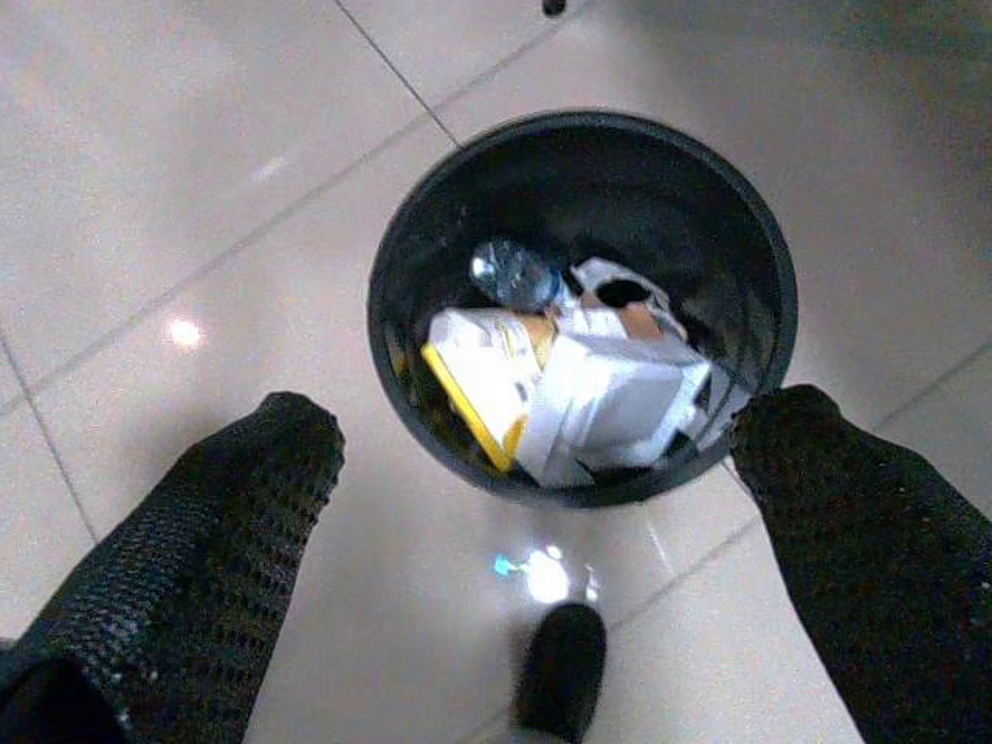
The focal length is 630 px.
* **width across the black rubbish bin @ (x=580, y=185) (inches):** 10
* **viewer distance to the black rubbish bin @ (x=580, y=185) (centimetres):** 47
